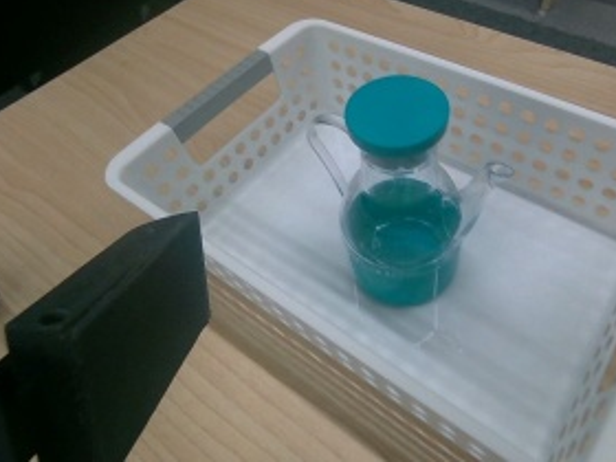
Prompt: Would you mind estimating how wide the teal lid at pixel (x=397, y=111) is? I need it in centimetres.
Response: around 4.1 centimeters

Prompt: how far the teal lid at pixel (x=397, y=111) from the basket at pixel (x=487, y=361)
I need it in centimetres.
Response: around 13.9 centimeters

